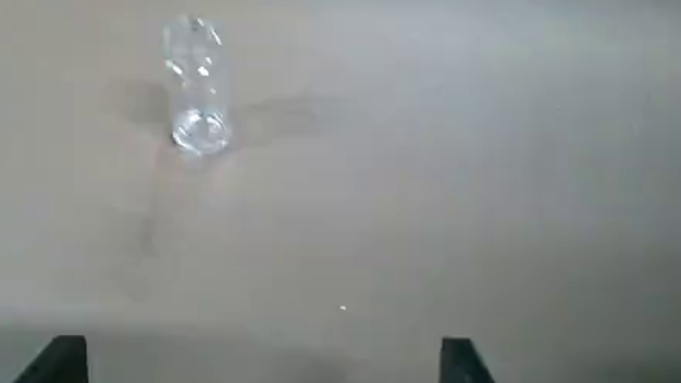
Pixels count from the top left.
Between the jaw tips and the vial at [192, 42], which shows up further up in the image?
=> The vial at [192, 42]
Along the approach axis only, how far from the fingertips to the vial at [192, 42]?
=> 202 millimetres
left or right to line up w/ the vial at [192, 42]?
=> Left
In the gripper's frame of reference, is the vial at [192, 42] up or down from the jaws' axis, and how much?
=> 89 millimetres up
